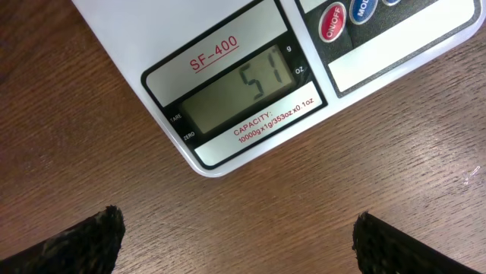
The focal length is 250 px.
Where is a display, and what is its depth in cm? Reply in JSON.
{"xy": [262, 77], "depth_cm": 11.1}
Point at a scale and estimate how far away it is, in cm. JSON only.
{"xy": [284, 59], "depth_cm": 10.9}
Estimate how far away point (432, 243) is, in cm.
15.2
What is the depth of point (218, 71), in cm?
10.9
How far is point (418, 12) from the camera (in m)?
0.10
